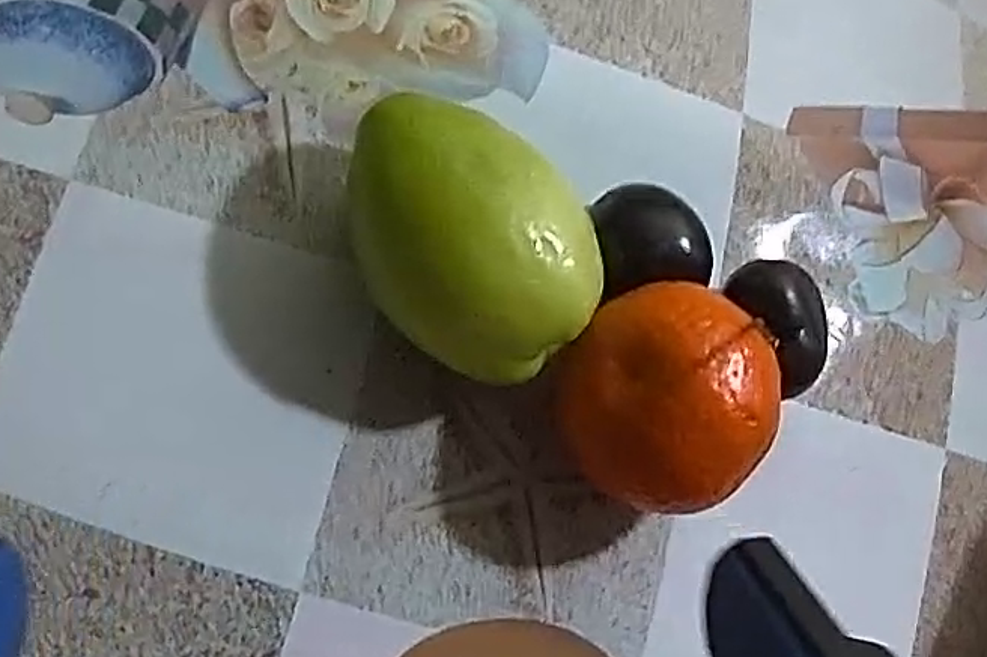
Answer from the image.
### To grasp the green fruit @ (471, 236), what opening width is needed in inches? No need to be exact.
roughly 2 inches

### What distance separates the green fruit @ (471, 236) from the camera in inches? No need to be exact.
roughly 6 inches

